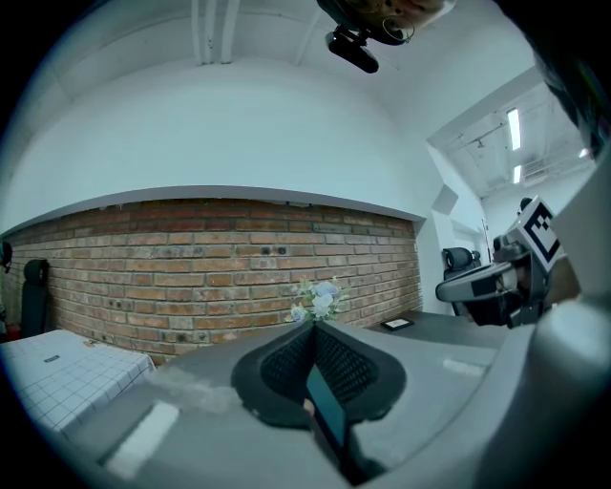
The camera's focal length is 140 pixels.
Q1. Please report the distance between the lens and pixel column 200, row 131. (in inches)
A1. 17.3 in

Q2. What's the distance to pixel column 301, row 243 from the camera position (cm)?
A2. 66.2 cm

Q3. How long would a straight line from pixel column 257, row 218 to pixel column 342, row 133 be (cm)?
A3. 70.3 cm

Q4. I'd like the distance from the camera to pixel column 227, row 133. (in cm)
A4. 47.9 cm

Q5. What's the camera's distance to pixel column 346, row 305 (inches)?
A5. 26.9 in

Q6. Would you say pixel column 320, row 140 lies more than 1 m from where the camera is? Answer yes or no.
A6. No

